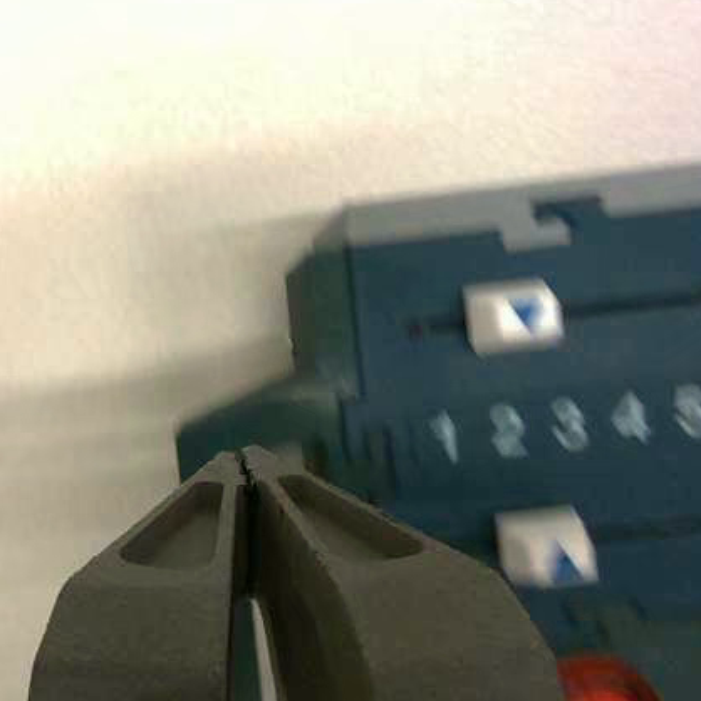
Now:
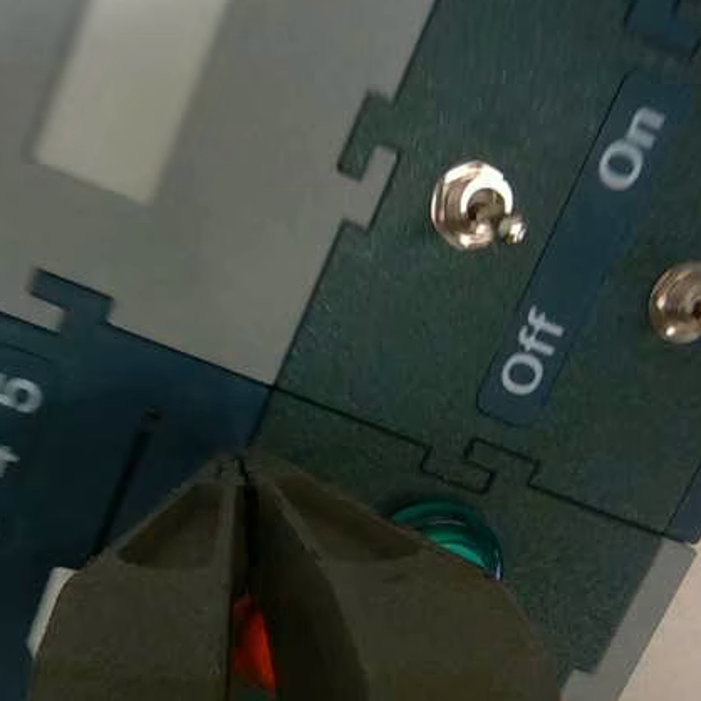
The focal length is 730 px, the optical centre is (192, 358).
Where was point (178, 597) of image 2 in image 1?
on the gripper
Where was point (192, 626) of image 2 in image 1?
on the gripper
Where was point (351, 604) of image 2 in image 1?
on the gripper
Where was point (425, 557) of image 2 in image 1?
on the gripper
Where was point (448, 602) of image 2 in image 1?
on the gripper
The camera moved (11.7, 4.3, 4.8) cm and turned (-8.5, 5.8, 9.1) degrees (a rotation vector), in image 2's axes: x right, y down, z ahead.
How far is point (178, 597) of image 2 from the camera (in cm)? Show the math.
In image 1: it moves with the camera, so can't triangulate
Estimated depth ≈ 8.0 cm
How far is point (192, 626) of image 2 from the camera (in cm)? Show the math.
In image 1: it moves with the camera, so can't triangulate
Estimated depth ≈ 7.5 cm
